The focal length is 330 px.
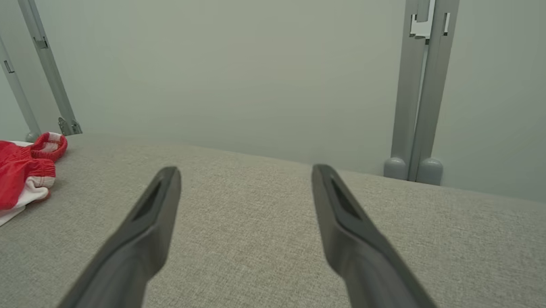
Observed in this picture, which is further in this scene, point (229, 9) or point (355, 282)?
point (229, 9)

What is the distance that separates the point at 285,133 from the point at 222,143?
0.159 metres

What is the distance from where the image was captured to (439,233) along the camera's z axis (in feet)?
0.942

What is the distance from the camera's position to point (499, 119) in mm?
548

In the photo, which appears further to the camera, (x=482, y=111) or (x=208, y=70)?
(x=208, y=70)

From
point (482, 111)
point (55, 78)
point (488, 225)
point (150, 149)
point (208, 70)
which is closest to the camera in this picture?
point (488, 225)

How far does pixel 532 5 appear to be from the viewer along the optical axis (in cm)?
46.6

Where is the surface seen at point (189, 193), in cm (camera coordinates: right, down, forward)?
(-8.8, 4.2, 34.3)

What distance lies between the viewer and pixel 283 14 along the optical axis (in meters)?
0.583

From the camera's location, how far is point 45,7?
75.3 centimetres

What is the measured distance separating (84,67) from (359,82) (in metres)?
0.675

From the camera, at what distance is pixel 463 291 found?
233mm

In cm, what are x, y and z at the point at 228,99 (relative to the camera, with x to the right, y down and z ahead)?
(-9.4, -11.7, 69.9)

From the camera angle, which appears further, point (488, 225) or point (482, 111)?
point (482, 111)

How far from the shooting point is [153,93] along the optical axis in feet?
2.506

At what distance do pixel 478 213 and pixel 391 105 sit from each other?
31.4 centimetres

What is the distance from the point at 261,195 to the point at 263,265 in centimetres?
9.5

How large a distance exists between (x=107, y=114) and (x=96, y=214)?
62.4 centimetres

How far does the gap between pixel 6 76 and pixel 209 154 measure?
0.693m

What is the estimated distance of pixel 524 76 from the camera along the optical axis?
1.669 feet

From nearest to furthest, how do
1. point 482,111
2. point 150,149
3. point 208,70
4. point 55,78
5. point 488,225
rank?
1. point 488,225
2. point 150,149
3. point 482,111
4. point 208,70
5. point 55,78

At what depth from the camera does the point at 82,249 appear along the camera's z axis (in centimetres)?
27.5

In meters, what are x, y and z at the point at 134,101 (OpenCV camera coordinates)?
(-0.348, -0.131, 0.799)
